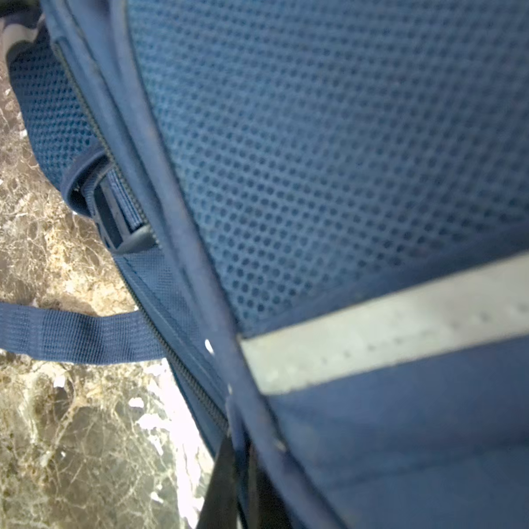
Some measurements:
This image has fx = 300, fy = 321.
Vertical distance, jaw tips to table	3.8 cm
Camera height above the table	13.6 cm
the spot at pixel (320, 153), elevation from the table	8.2 cm
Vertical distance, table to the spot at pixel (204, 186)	8.2 cm
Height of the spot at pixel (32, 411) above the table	0.0 cm
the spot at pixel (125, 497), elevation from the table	0.0 cm
